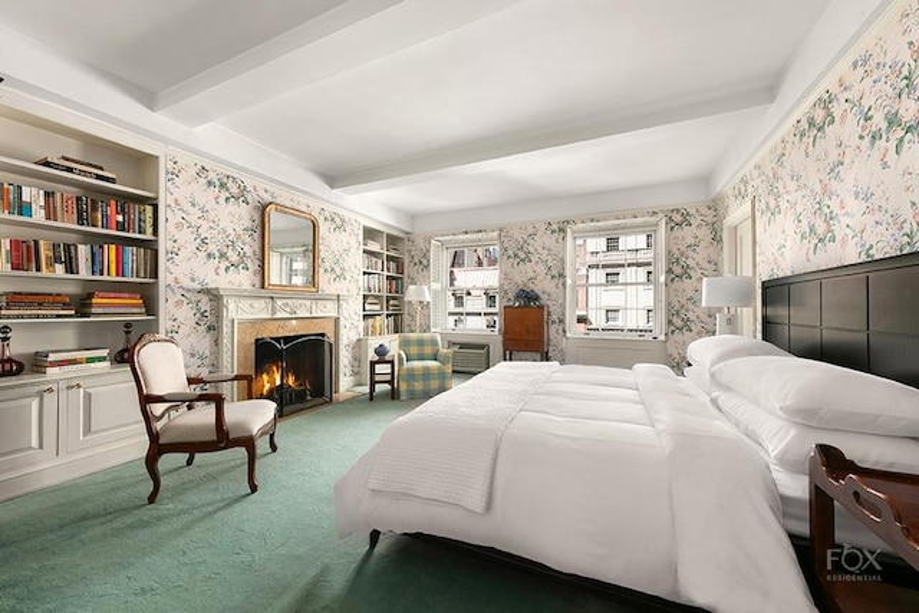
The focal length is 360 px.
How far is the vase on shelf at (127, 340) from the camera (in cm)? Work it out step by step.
Edges: (128, 322), (120, 364)
Real size ≈ 33.3 cm
Apparent size = sqrt((128 - 120)^2 + (364 - 322)^2) = 43 px
Depth = focal length * real size / apparent size = 360 * 33.3 / 43 = 278.8 cm
